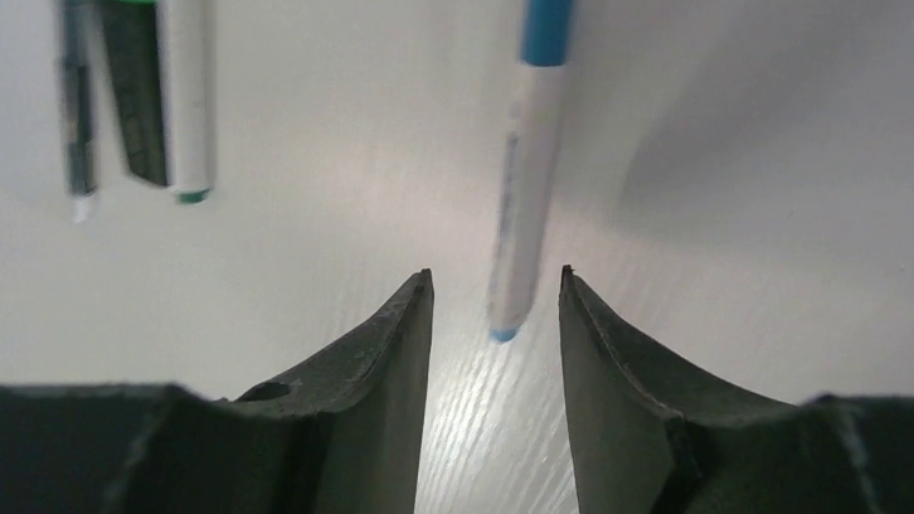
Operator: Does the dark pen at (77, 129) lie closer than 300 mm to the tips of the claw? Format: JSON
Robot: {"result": true}
